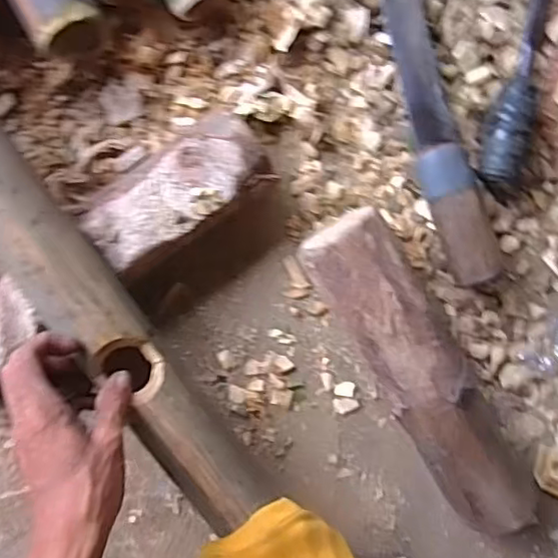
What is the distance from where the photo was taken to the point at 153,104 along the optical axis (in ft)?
1.608

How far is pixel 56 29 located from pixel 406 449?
1.398 ft

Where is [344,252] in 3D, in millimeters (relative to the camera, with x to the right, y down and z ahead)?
(47, -20, 451)

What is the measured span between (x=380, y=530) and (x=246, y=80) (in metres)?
0.383

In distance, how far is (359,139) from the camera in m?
0.508

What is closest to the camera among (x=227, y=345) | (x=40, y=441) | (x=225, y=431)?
(x=40, y=441)

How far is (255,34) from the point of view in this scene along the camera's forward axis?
0.478 metres

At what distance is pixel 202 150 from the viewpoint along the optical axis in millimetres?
441

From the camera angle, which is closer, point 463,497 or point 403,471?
point 463,497

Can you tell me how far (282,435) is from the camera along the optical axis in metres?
0.527

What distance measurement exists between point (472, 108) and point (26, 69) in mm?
359

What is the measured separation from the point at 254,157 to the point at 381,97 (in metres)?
0.130

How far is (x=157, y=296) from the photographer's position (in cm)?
49.9

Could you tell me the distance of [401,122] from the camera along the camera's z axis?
0.511 meters

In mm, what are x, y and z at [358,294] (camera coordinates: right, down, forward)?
(56, 9, 453)

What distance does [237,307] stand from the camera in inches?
20.38

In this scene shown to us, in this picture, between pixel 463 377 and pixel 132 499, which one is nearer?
pixel 463 377

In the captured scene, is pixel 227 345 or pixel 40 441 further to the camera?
pixel 227 345

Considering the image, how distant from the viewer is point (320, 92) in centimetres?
49.6

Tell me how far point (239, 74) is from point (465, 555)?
1.431 feet

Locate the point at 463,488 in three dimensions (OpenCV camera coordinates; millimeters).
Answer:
(135, 152, 480)

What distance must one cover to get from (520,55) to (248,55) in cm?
22.0

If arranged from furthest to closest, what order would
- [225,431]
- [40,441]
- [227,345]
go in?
[227,345] > [225,431] > [40,441]
